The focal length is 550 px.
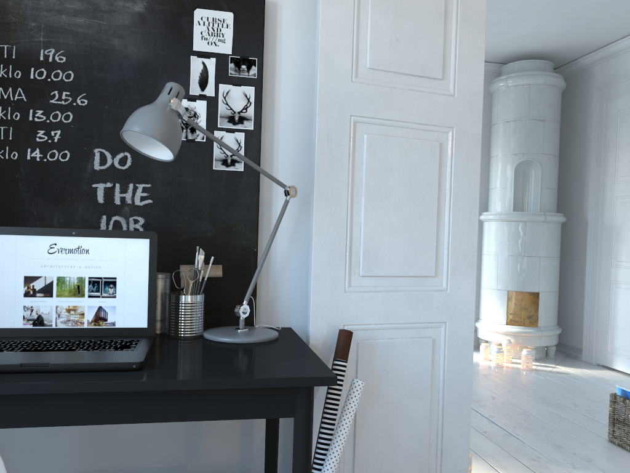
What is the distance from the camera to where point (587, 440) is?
300 centimetres

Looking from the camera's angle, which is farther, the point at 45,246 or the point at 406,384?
the point at 406,384

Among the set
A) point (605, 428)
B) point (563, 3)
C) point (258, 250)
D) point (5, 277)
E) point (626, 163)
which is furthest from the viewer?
point (626, 163)

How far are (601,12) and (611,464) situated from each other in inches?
127

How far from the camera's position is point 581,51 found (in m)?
4.93

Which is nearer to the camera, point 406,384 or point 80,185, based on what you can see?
point 80,185

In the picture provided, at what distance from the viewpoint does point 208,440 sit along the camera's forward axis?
6.39ft

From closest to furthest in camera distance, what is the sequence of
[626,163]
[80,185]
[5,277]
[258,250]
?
1. [5,277]
2. [80,185]
3. [258,250]
4. [626,163]

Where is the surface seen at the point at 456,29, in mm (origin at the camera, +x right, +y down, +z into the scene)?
(518, -796, 2001)

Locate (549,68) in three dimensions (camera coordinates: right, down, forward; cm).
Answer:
(215, -164, 501)

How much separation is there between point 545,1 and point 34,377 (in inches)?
162

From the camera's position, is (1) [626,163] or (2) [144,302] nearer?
(2) [144,302]

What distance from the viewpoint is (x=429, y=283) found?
2001 millimetres

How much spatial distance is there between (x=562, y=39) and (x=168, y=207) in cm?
418

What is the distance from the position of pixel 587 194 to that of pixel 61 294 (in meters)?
4.90

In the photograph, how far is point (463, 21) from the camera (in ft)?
6.59

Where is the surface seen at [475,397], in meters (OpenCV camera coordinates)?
(1.10, 1.04, 3.75)

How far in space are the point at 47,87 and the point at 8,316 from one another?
76 centimetres

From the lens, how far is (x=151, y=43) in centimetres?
182

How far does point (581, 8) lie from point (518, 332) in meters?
2.67

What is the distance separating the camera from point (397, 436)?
1963mm

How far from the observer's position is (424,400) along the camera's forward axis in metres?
2.00

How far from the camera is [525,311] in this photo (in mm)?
4900
